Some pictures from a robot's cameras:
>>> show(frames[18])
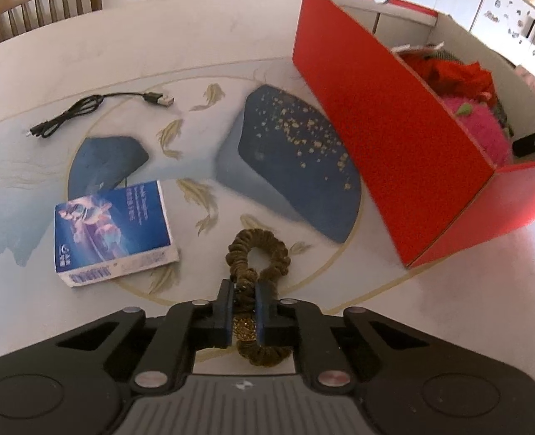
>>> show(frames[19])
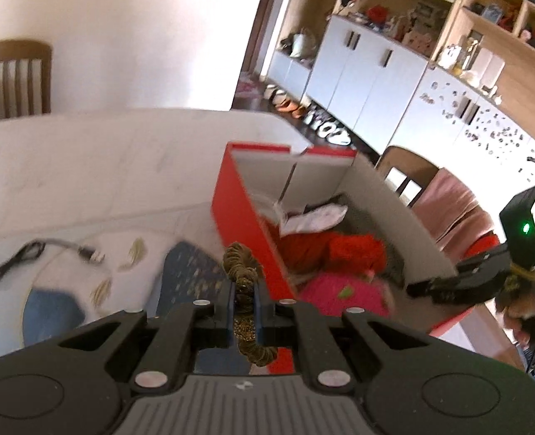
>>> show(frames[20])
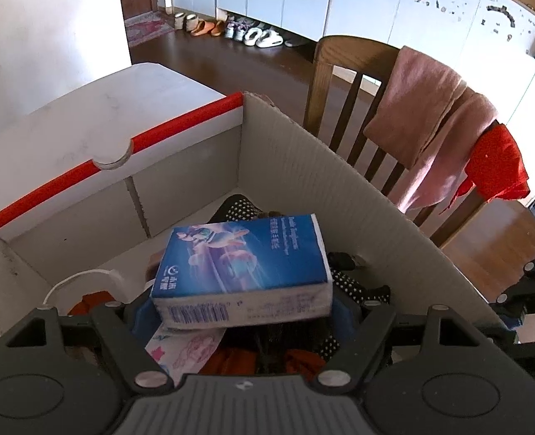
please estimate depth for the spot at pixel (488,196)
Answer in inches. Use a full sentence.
The spot at pixel (488,196) lies at roughly 16.3 inches from the camera.

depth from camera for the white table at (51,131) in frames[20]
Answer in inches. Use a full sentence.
The white table at (51,131) in frames[20] is at a depth of 12.8 inches.

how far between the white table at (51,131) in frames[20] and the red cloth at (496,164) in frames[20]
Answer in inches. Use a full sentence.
The straight-line distance between the white table at (51,131) in frames[20] and the red cloth at (496,164) in frames[20] is 26.0 inches.

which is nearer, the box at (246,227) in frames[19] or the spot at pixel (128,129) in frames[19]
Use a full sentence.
Of the box at (246,227) in frames[19] and the spot at pixel (128,129) in frames[19], the camera is closer to the box at (246,227) in frames[19].

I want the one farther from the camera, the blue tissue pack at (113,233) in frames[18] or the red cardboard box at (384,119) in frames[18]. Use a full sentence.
As for the blue tissue pack at (113,233) in frames[18] and the red cardboard box at (384,119) in frames[18], the farther away is the red cardboard box.

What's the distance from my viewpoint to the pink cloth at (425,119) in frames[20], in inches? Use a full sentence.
The scene depth at the pink cloth at (425,119) in frames[20] is 19.2 inches.

